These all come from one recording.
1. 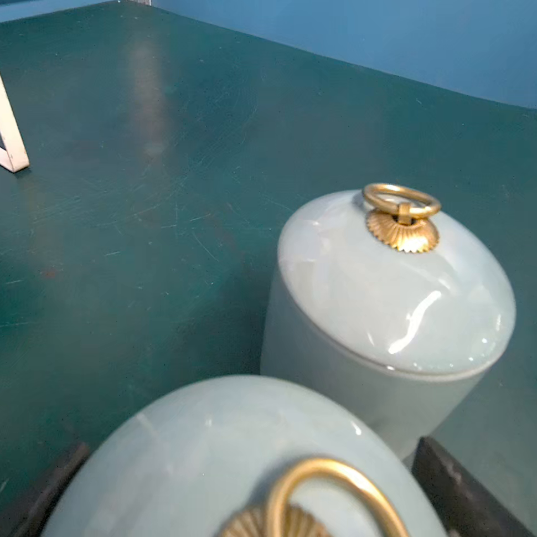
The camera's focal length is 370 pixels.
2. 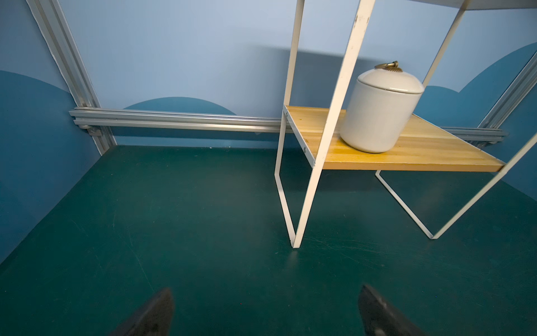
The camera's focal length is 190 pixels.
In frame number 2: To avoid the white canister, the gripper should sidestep left.
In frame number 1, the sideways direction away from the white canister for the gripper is left.
